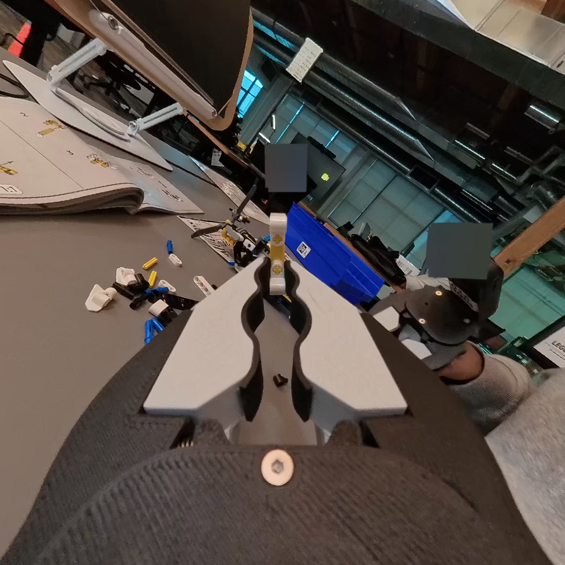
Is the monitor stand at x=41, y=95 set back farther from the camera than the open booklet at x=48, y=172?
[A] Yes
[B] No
A
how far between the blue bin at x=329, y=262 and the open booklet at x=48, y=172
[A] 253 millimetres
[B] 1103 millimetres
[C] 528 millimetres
C
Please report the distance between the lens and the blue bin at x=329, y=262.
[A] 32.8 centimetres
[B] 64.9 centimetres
B
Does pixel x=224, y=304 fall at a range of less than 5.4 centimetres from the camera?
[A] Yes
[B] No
B
